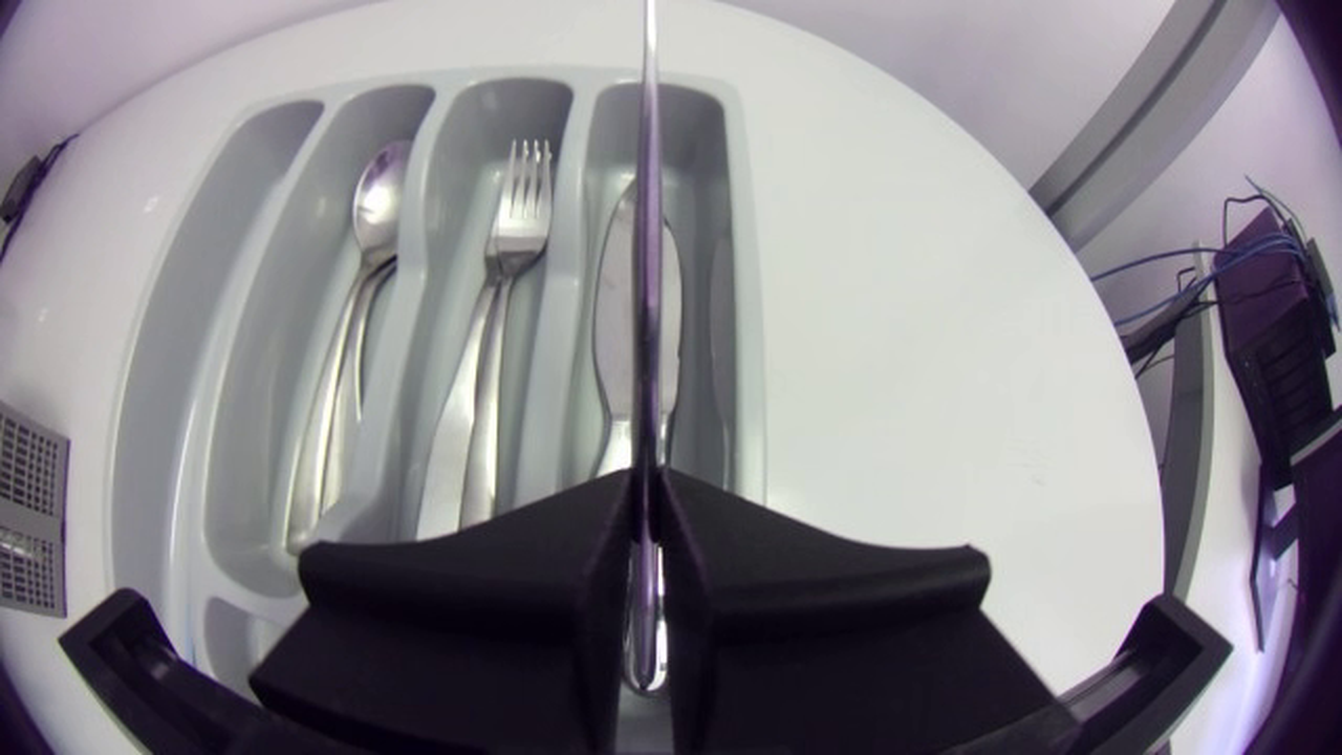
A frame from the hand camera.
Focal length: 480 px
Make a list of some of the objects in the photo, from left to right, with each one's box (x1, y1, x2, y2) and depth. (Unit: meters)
1. silver spoon: [285, 141, 411, 554], 0.158 m
2. silver fork: [417, 141, 551, 539], 0.166 m

